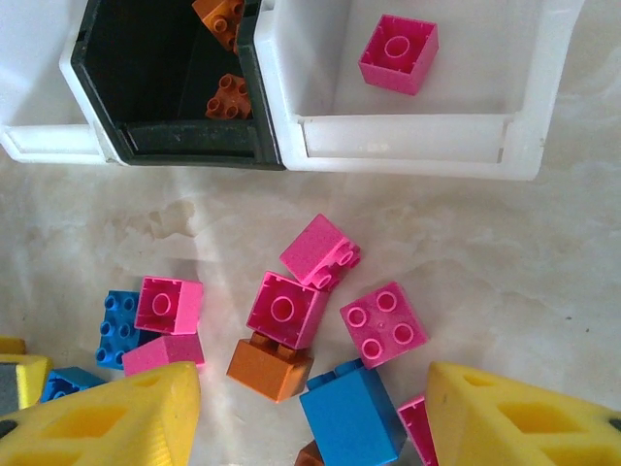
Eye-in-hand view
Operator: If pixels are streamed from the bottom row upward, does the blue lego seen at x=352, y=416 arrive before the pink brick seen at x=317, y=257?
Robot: Yes.
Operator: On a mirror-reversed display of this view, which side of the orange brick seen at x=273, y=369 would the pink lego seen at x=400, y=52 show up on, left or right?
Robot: Left.
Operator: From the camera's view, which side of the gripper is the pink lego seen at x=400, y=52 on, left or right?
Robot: Right.
